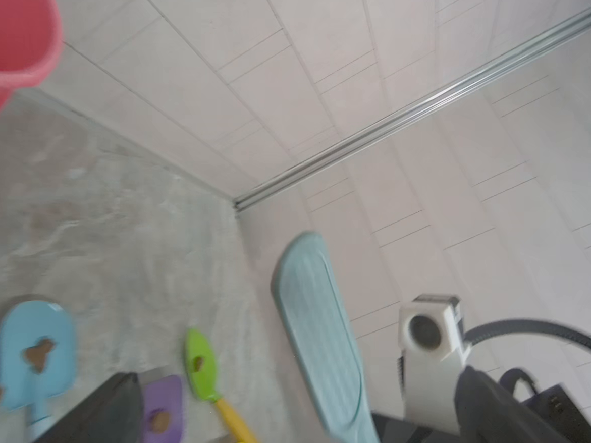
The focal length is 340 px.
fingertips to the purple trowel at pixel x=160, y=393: Left: 16.9 cm, then down: 30.1 cm, then forward: 20.1 cm
